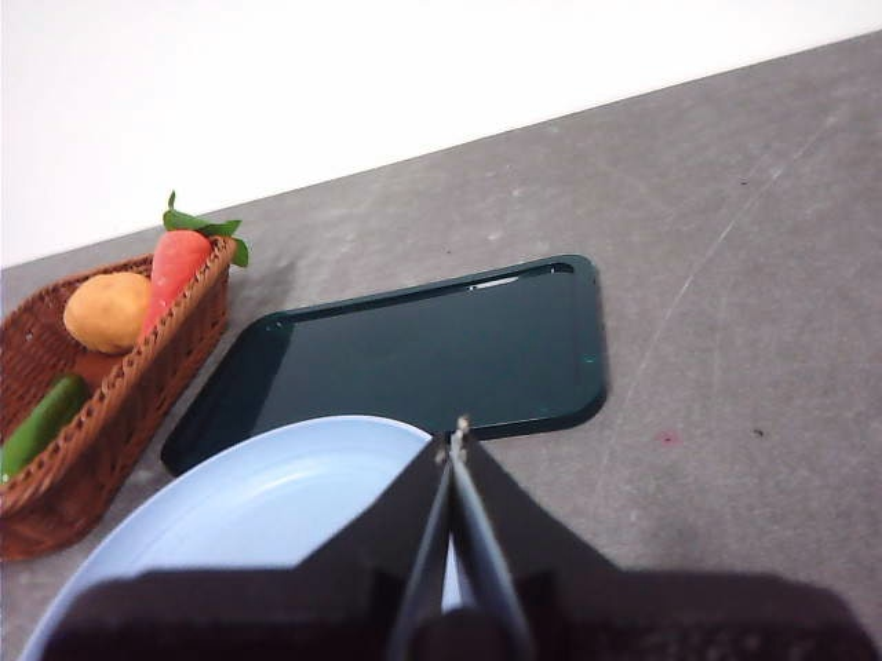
Sweeping sideways from the photo's centre, which direction gets you to the edge without ever passing the carrot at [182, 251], left or right?
(A) left
(B) right
B
To measure how far the carrot is from the gripper, holding the tape's zero end at the gripper, which way would the tape run as seen from the camera, right or left?
(A) right
(B) left
B
